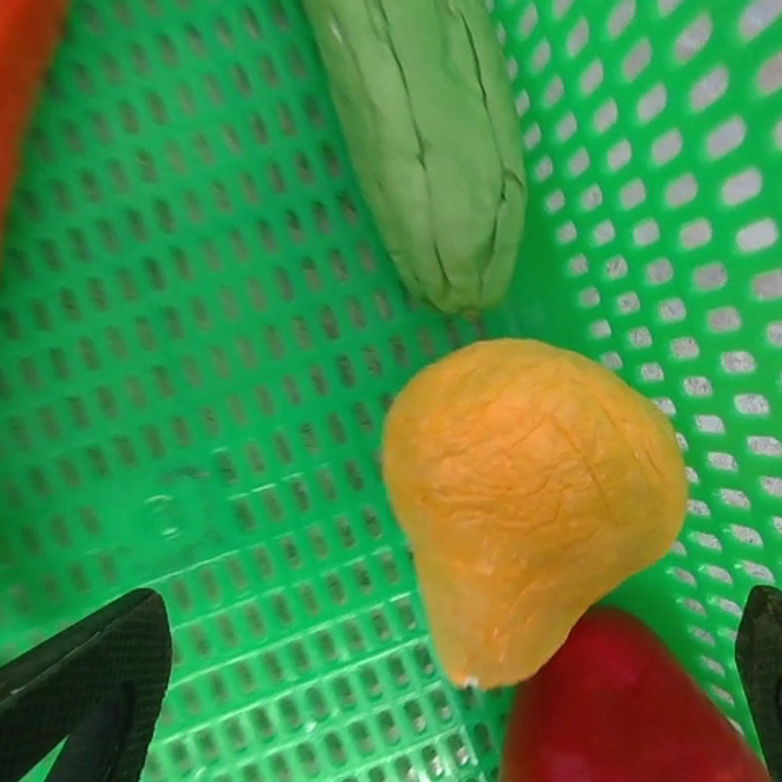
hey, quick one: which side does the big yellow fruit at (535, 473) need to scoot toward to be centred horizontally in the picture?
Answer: left
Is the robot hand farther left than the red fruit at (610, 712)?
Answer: yep
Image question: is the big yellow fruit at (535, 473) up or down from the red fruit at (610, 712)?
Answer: up
